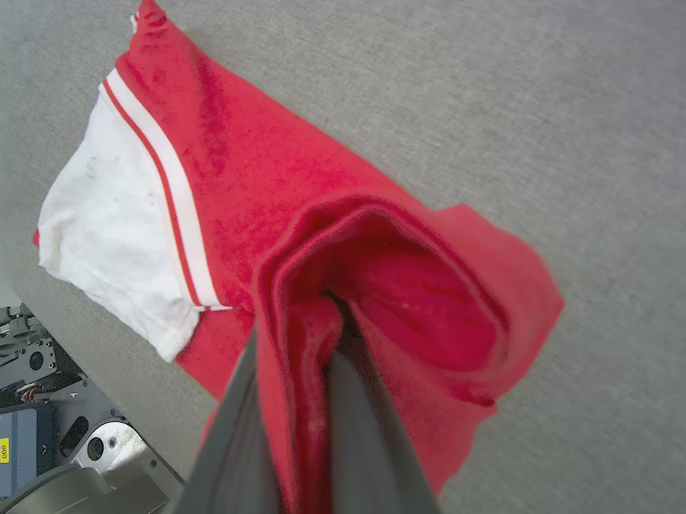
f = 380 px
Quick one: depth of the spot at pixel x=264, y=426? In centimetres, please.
6.3 centimeters.
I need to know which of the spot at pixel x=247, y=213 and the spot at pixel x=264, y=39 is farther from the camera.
The spot at pixel x=264, y=39.
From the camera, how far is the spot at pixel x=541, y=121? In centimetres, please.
19.2 centimeters.
